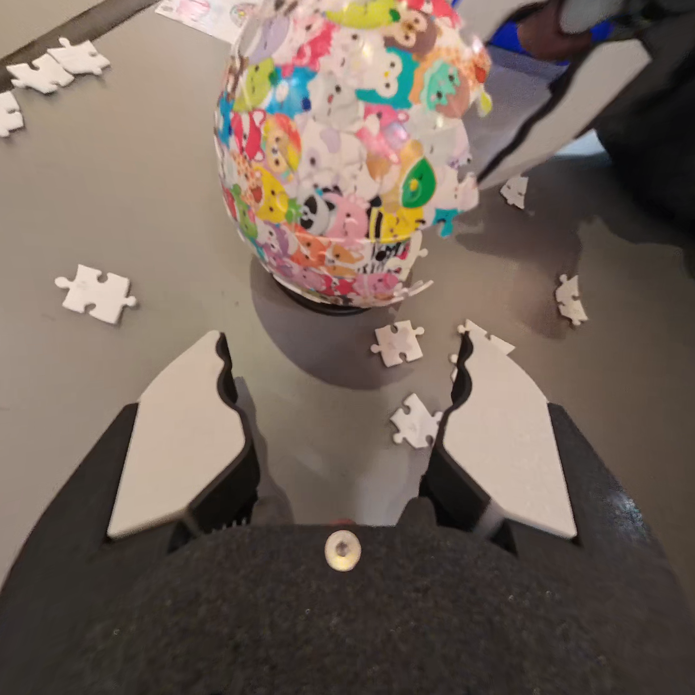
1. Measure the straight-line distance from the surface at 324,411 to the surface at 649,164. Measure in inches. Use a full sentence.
Between the surface at 324,411 and the surface at 649,164, the distance is 14.7 in.
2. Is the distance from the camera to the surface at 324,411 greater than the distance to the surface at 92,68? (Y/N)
N.
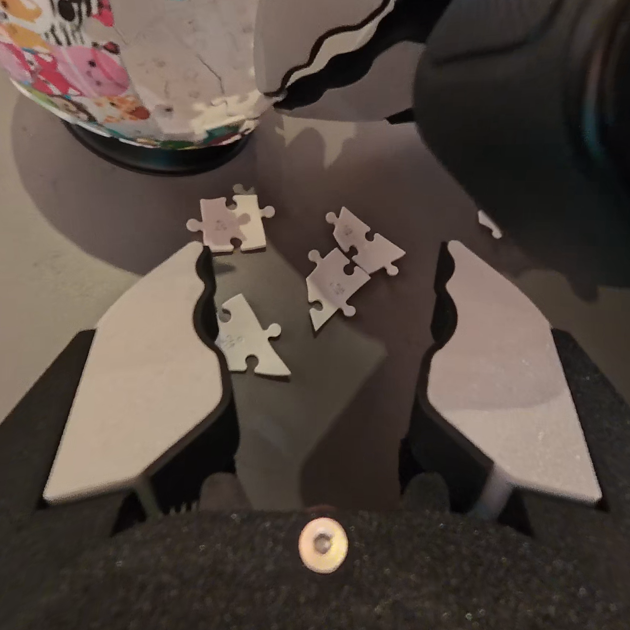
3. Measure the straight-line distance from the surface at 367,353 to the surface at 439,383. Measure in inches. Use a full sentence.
Between the surface at 367,353 and the surface at 439,383, the distance is 4.3 in.
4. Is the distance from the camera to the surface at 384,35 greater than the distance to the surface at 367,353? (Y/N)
N.
